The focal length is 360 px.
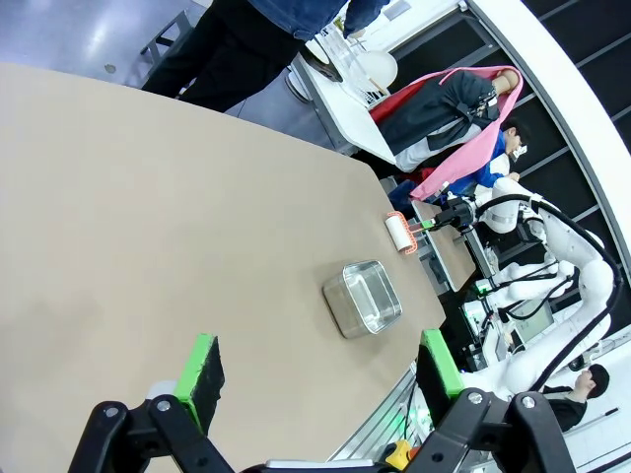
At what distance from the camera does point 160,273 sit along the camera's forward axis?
37.1cm

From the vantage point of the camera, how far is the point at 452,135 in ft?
6.114

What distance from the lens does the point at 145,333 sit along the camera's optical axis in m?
0.322

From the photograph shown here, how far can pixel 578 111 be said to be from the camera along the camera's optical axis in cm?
337.8

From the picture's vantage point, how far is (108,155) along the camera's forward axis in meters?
0.380

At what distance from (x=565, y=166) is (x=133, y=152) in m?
4.864

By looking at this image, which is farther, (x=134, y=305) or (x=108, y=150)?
(x=108, y=150)

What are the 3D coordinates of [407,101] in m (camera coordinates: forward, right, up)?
(1.921, 0.538, 0.817)

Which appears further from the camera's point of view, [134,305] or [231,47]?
[231,47]

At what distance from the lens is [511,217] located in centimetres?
101.8

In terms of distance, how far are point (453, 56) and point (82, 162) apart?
5.504 m

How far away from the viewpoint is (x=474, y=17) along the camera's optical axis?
4.252 metres

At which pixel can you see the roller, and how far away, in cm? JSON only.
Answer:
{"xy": [401, 236], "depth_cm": 103.3}

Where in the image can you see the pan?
(364, 299)

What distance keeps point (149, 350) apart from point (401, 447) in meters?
0.680

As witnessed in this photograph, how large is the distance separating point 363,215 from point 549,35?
15.296 ft

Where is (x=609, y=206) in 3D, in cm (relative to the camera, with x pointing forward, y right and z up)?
(330.8, 361.4, 43.5)

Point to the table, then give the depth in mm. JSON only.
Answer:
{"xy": [149, 218], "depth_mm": 392}

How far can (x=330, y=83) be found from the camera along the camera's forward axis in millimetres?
1461

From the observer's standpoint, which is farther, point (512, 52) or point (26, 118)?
point (512, 52)
